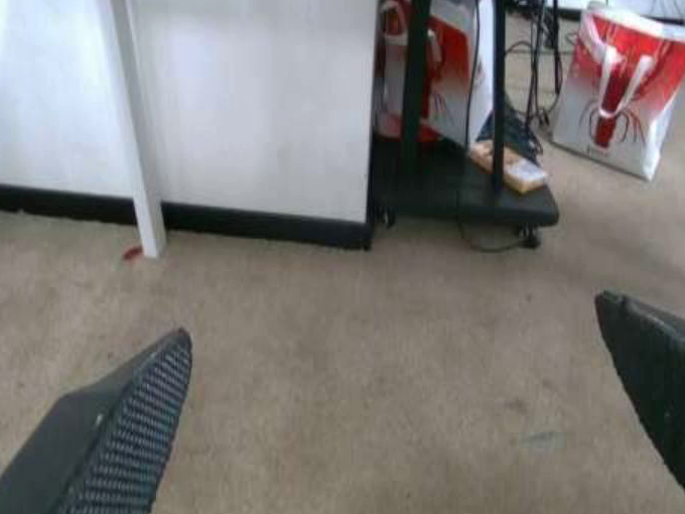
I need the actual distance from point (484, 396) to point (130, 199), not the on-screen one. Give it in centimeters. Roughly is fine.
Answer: 76 centimeters
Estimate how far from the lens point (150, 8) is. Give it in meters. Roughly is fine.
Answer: 0.87 meters
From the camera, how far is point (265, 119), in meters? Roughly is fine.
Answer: 0.94 meters
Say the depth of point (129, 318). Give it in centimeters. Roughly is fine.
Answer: 85 centimeters
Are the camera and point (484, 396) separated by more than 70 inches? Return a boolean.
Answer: false
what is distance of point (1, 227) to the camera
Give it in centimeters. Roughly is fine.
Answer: 102 centimeters
